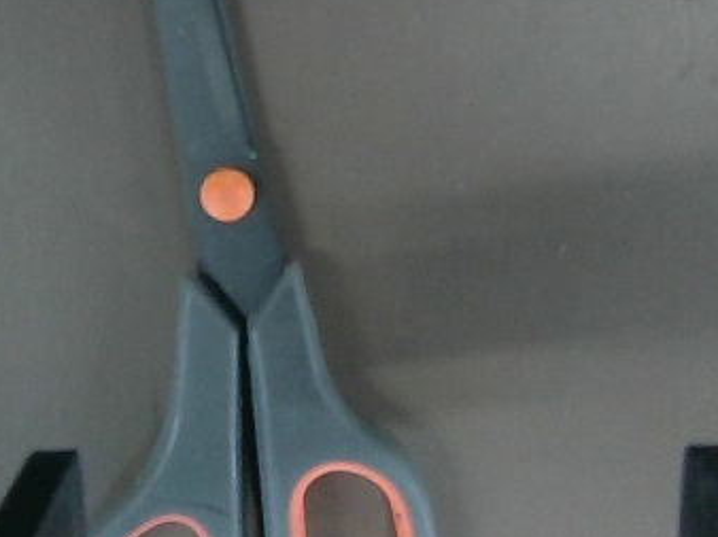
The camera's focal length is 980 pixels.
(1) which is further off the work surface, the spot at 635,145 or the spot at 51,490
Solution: The spot at 51,490.
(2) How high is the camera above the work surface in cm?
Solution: 18.8 cm.
